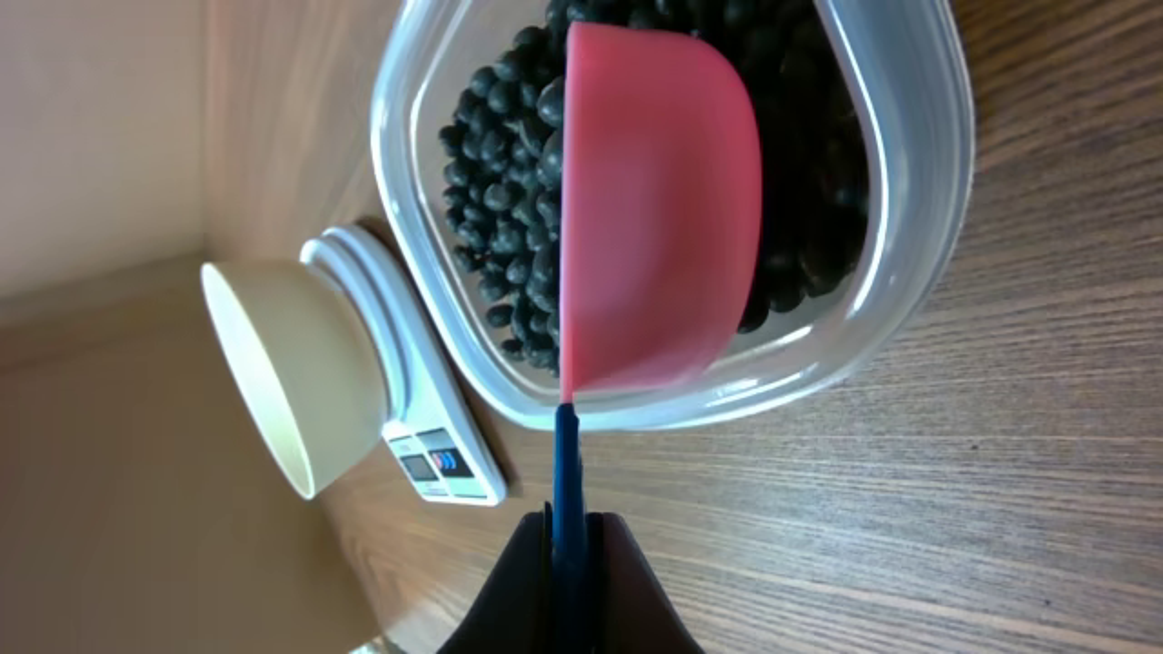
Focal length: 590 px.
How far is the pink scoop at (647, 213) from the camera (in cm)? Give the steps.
Real span ≈ 3.6 cm
Edges: (564, 212), (760, 216)
Span in the image = √((760 - 564)² + (216 - 212)²) = 196 px
Distance = focal length · real span / span in the image = 590 · 3.6 / 196 = 10.8 cm
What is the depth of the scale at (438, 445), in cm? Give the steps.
Real span ≈ 21.2 cm
Edges: (335, 228), (464, 504)
Span in the image = √((464 - 335)² + (504 - 228)²) = 305 px
Distance = focal length · real span / span in the image = 590 · 21.2 / 305 = 41.0 cm
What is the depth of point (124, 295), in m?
0.977
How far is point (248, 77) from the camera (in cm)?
49.8
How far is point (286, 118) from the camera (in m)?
0.466
